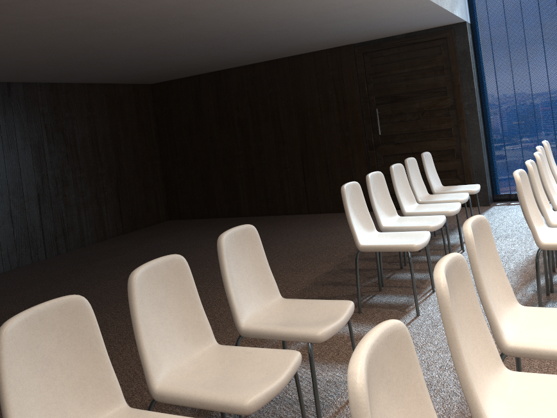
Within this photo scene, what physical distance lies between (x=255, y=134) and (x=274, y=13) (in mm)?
3935

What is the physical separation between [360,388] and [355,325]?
112 inches

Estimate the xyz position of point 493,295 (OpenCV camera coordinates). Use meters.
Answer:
(0.89, 0.35, 2.41)

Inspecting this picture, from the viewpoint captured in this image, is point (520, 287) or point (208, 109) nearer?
point (520, 287)

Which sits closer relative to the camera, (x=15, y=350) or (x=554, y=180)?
(x=15, y=350)

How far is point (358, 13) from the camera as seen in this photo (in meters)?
5.69

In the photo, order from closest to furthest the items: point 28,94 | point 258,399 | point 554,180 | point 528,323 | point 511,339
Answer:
point 258,399, point 511,339, point 528,323, point 554,180, point 28,94

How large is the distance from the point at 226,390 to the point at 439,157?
6291 millimetres

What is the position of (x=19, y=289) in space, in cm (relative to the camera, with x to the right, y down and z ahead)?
(-281, 86, 623)

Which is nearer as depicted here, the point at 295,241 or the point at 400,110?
the point at 295,241

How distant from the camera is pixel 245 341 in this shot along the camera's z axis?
3869 mm

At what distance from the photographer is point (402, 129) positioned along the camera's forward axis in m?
7.89

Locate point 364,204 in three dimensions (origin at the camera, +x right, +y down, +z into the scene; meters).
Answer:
(0.67, -0.04, 4.41)

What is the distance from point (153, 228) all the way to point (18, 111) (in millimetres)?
2939

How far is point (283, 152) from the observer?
881 centimetres

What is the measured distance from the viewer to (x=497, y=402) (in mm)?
1795

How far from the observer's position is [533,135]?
732 cm

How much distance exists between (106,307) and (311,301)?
2.74 meters

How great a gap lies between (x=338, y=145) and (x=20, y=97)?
4545mm

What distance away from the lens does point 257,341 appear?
385 cm

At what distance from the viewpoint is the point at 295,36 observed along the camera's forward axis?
21.9ft

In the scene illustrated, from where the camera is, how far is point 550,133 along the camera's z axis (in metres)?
7.21

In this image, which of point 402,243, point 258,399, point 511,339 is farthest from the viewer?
point 402,243
